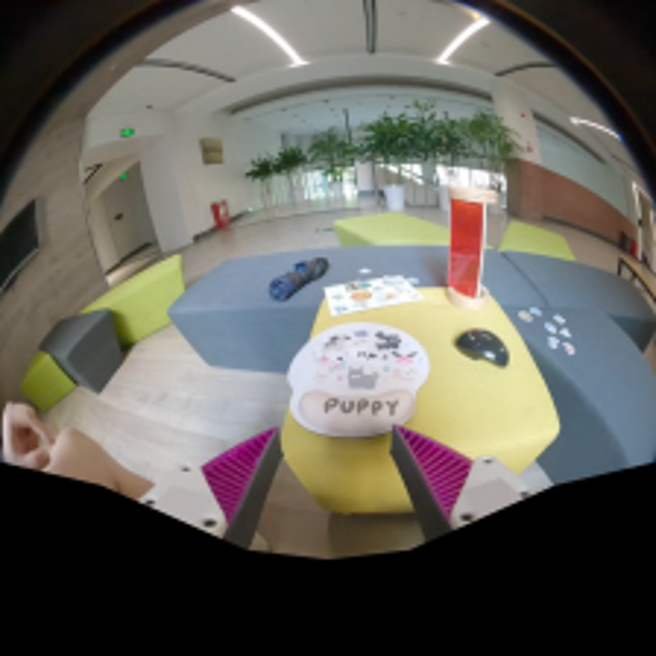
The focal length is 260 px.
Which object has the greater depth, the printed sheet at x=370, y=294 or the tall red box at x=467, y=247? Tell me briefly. Farther: the printed sheet
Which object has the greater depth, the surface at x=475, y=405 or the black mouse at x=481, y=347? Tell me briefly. Farther: the black mouse at x=481, y=347
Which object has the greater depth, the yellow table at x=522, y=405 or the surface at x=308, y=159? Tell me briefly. Farther: the surface at x=308, y=159
